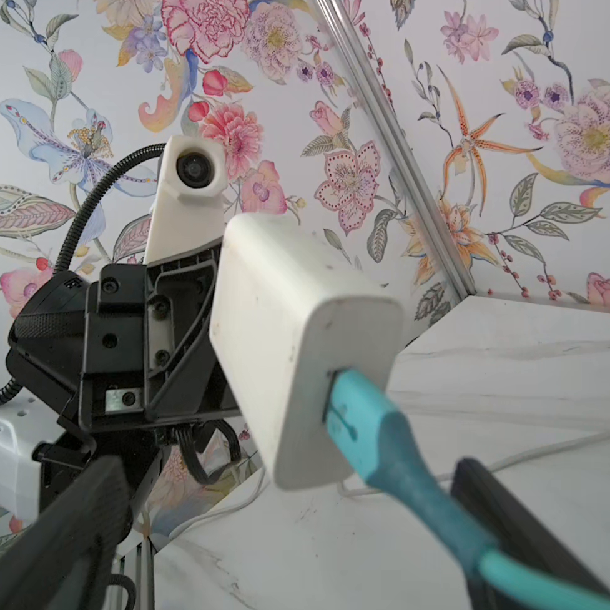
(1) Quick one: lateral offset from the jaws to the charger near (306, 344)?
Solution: 0.3cm to the right
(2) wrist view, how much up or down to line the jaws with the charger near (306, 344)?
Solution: 3.5cm up
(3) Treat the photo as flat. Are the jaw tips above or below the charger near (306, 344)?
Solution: below
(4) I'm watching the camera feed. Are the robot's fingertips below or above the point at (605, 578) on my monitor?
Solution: above
